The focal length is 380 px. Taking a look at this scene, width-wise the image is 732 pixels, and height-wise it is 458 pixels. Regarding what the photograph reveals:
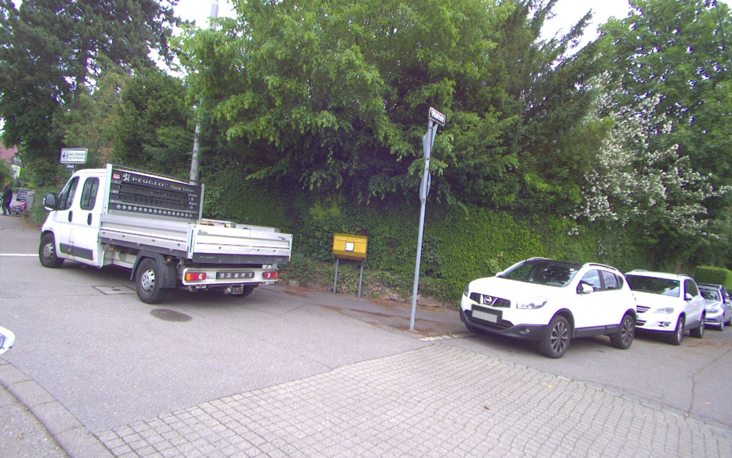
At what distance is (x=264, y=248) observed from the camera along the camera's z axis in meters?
6.59

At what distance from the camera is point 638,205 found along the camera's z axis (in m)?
11.6

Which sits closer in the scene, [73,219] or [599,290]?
[599,290]

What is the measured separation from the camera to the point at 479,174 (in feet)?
28.6

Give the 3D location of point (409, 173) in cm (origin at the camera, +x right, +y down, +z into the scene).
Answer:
(98, -150, 891)

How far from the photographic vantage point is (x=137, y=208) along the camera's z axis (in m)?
7.54

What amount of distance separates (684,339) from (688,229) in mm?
3991

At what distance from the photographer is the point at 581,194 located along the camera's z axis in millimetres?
10294

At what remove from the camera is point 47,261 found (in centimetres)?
823

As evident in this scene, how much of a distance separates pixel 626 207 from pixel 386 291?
7570 millimetres

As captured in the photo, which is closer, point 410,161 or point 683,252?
point 410,161

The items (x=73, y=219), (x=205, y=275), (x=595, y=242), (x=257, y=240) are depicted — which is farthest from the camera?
(x=595, y=242)

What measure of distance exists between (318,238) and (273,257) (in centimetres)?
305

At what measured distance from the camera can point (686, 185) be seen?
11.6 meters

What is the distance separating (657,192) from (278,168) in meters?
10.7

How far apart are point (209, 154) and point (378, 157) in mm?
4876

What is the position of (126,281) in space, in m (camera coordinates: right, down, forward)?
(-4.93, 0.83, 7.70)

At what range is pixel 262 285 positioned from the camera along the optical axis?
7073 millimetres

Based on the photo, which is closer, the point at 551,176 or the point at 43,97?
the point at 551,176

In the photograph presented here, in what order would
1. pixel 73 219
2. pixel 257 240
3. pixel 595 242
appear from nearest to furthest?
pixel 257 240 → pixel 73 219 → pixel 595 242

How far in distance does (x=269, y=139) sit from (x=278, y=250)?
2349 millimetres

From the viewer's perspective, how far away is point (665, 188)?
10.6 meters

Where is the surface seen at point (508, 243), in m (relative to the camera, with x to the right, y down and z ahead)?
(3.68, 0.11, 9.83)
